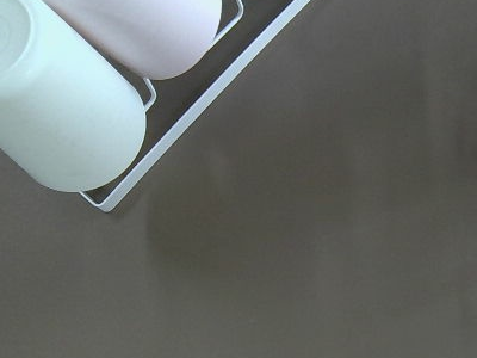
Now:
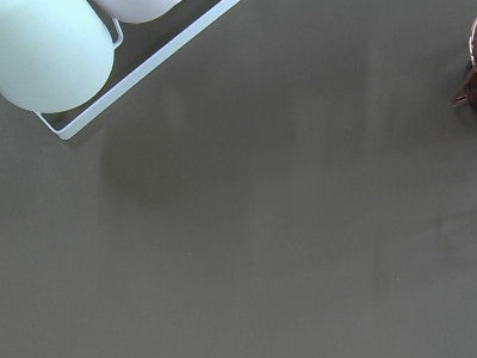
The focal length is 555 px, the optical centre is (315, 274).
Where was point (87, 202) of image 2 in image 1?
[137, 276]
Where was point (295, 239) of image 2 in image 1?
[366, 291]
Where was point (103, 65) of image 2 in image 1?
[135, 130]
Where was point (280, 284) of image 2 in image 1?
[355, 344]
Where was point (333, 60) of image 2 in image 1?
[385, 85]
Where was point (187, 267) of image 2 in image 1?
[250, 336]
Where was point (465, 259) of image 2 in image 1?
out of view
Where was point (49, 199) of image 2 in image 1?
[97, 278]
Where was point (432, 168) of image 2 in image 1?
out of view
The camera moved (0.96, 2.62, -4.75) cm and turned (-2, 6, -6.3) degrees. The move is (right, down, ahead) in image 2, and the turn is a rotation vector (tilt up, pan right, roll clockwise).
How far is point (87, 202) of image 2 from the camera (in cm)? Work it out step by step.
Match in image 1: (137, 276)
Lens distortion: small
Without the rotation = (137, 276) rotated by (2, -6, 6.3) degrees = (72, 233)
Disparity in y = 233 - 202 = 31 px
Pixels from centre = 233 - 274 = -41 px
Depth = (focal length * move down - pixels from centre * move ahead) / disparity = (555 * 2.62 - (-41) * (-4.75)) / 31 = (1454.1 - 194.75) / 31 = 1259.35 / 31 = 40.6 cm
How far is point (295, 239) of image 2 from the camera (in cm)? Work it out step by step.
Match in image 1: (366, 291)
Lens distortion: small
Without the rotation = (366, 291) rotated by (2, -6, 6.3) degrees = (307, 274)
Disparity in y = 274 - 239 = 35 px
Pixels from centre = 274 - 274 = 0 px
Depth = (focal length * move down - pixels from centre * move ahead) / disparity = (555 * 2.62 - 0 * (-4.75)) / 35 = (1454.1 - 0) / 35 = 1454.1 / 35 = 41.5 cm
